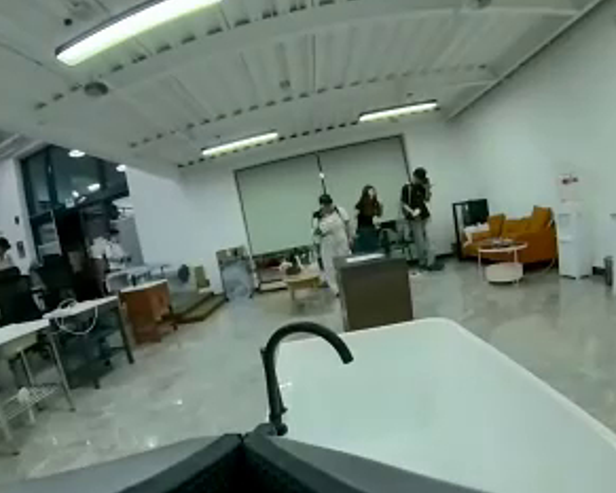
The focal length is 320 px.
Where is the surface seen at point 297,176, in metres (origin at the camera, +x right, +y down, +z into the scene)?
(-0.168, -1.212, 5.564)

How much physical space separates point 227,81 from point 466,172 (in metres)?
4.458

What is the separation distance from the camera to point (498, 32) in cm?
337.1

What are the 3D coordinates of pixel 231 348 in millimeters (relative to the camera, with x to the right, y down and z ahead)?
(-771, 1046, 3113)

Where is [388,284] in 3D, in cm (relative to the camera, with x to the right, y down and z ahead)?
(57.2, 26.2, 226.4)

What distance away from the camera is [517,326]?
2.470m

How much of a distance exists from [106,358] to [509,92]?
6428mm

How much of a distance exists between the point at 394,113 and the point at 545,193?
2.426m

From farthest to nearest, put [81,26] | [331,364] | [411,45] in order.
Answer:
[411,45] > [81,26] > [331,364]

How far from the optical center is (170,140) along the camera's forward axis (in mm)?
4605

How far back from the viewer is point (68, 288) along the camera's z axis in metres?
3.130

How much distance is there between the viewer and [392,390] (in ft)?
4.229

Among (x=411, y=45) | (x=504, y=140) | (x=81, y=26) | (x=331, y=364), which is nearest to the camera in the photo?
(x=331, y=364)

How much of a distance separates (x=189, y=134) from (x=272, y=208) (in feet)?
6.057

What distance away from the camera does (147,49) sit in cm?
243.5

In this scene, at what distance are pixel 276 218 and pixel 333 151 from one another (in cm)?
154.2

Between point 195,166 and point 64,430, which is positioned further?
point 195,166

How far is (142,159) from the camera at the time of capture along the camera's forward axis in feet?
15.660

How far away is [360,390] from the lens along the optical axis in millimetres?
1292

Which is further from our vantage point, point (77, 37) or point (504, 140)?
point (504, 140)

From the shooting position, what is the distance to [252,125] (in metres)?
5.001

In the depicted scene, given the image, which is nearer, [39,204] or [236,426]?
[236,426]

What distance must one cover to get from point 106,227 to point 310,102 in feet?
14.058
